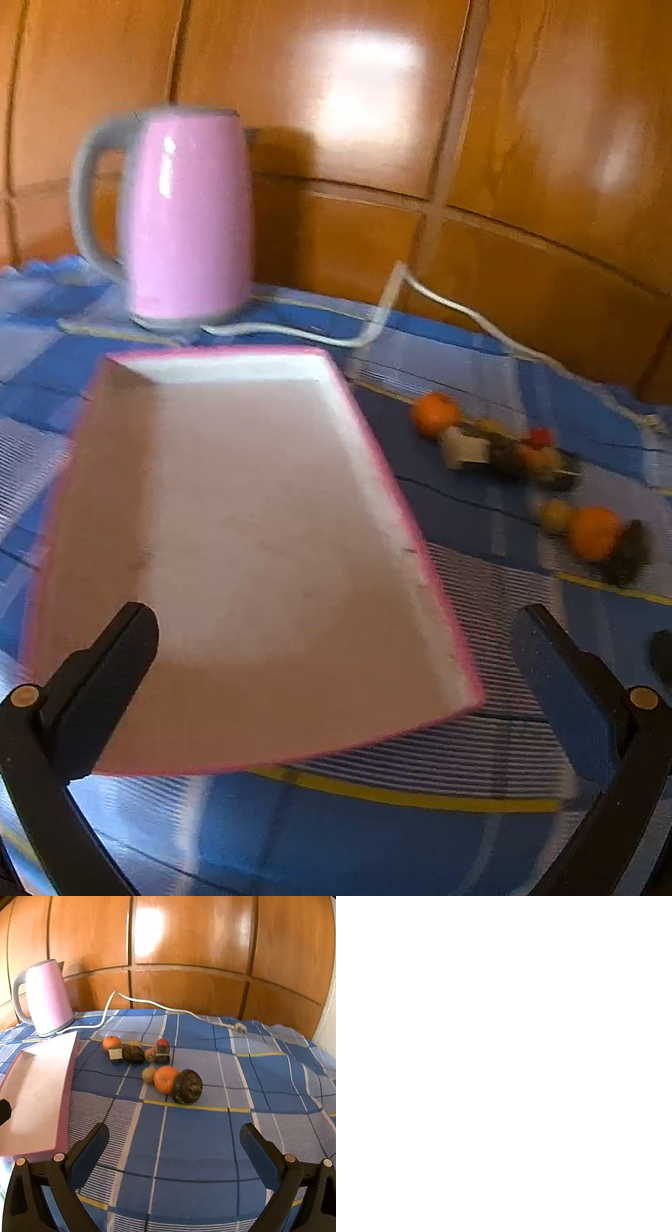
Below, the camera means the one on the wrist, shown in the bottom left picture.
The additional distance from the camera to the plug seen at (240, 1028), beyond the dark avocado seen at (187, 1086), is 19.7 centimetres.
The segment joining pixel (124, 1209) and the kiwi seen at (148, 1074) has a length of 19.1 centimetres.
Of the two, pixel (228, 1024) and pixel (178, 1182), the one nearest the camera is pixel (178, 1182).
